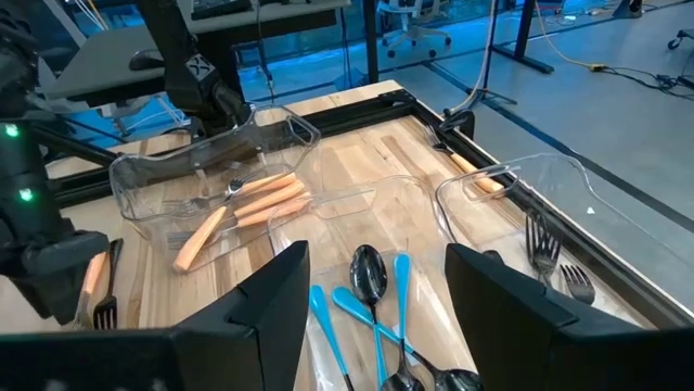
If you read the photo like a line of English text, does the orange handle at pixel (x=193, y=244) come after or before the middle? Answer: Before
Does the orange handle come before or after the image centre in a left-to-right scan? Answer: Before
